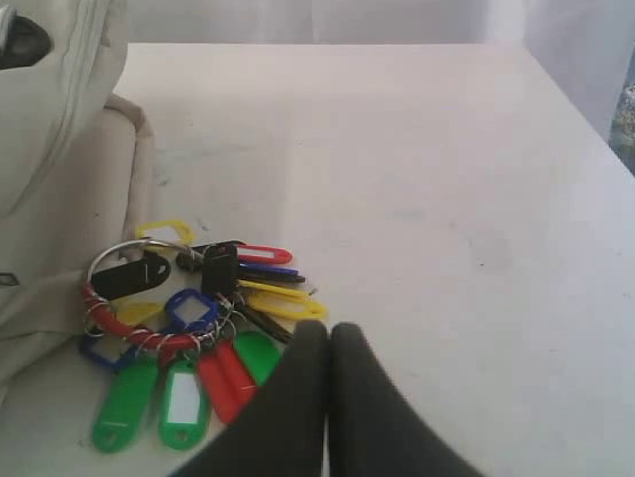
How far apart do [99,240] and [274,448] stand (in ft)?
1.028

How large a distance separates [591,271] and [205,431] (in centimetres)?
25.6

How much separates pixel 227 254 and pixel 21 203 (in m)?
0.127

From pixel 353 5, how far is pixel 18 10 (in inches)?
19.22

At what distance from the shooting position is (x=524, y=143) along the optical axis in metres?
0.492

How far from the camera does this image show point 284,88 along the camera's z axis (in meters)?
0.584

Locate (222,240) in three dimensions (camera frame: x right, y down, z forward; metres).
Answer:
(-0.066, 0.001, 0.393)

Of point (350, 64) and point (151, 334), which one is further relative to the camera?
point (350, 64)

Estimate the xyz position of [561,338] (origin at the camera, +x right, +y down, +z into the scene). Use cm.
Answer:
(13.9, 5.6, 32.2)

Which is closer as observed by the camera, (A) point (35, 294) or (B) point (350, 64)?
(A) point (35, 294)

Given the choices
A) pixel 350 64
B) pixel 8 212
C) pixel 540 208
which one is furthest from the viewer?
pixel 350 64

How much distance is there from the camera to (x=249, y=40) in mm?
747

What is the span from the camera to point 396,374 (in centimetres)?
30.5

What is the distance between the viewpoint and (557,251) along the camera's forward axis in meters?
0.379

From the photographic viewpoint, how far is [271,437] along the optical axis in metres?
0.075

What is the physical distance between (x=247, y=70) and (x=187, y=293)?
354 millimetres

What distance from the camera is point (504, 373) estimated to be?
30.5cm

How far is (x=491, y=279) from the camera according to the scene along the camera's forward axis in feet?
1.179

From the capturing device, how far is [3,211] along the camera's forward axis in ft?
0.816

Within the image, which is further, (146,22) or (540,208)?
(146,22)

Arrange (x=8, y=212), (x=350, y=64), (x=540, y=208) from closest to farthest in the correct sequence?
1. (x=8, y=212)
2. (x=540, y=208)
3. (x=350, y=64)

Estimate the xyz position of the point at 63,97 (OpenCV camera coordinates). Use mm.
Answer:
(-117, -65, 262)

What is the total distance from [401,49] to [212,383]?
50.0 centimetres
